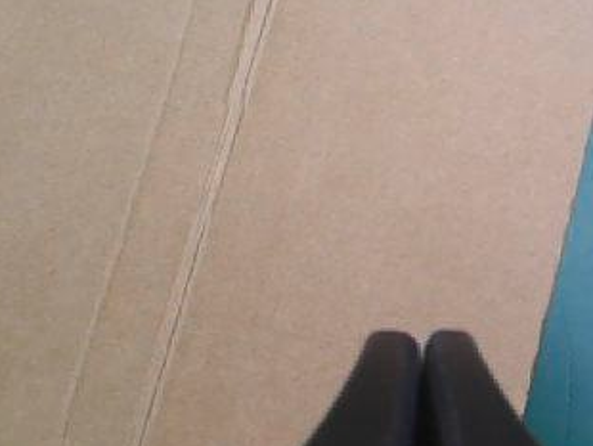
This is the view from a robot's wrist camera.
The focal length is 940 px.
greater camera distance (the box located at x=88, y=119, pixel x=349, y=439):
the box located at x=88, y=119
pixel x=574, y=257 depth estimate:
0.251 metres
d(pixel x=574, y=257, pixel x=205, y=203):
0.105 metres
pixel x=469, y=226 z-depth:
0.259 metres
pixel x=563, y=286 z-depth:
0.251 metres
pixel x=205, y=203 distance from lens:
0.275 metres
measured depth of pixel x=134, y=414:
0.273 metres
